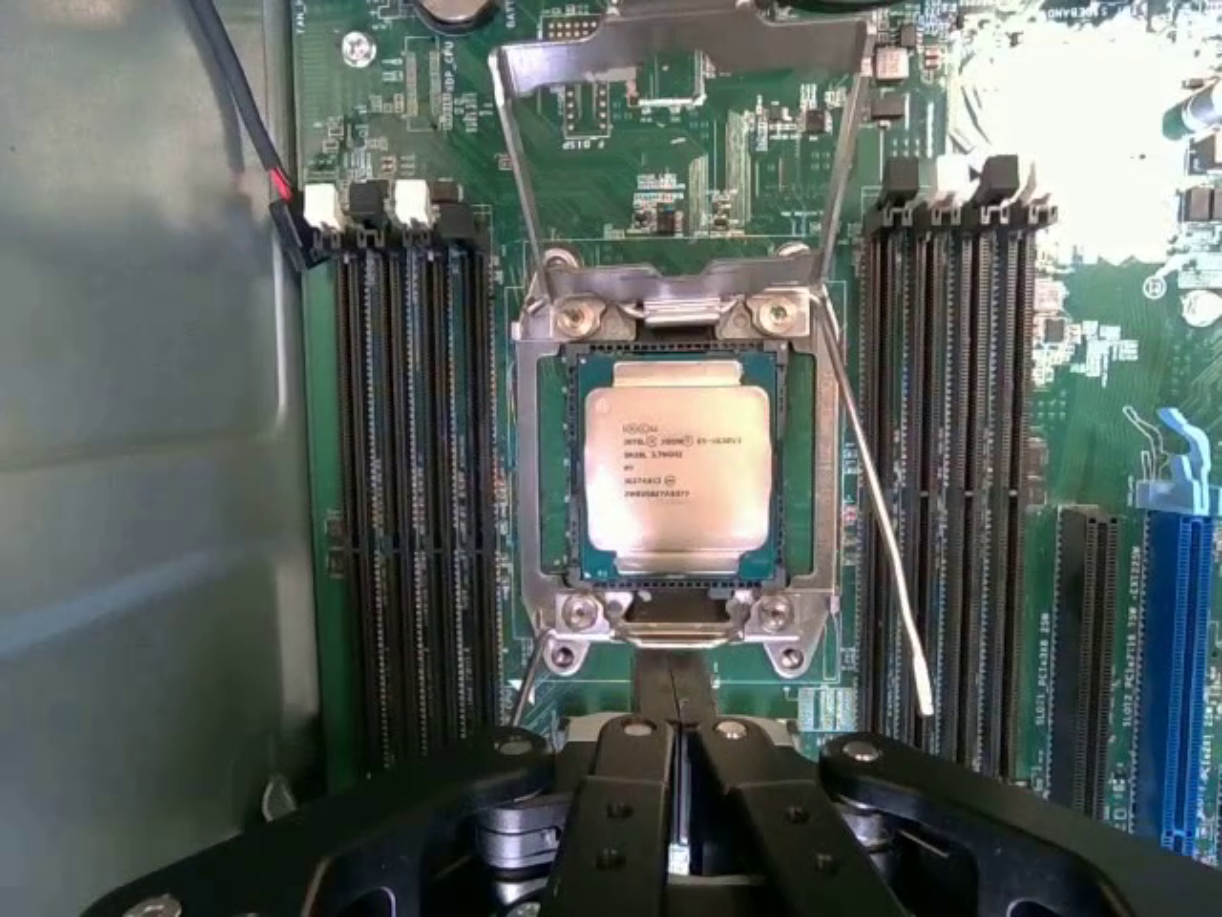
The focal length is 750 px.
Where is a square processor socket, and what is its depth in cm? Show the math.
Location: (676, 449)
Endpoints: (678, 360), (678, 574)
Size in the image = 574 − 360 = 214 px
True size ≈ 5.1 cm
Depth = focal length × true size / size in the image = 750 × 5.1 / 214 = 17.9 cm
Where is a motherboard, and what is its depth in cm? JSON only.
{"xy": [613, 228], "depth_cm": 17.9}
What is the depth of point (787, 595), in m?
0.180
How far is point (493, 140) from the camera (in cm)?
17.8
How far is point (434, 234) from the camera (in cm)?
17.1
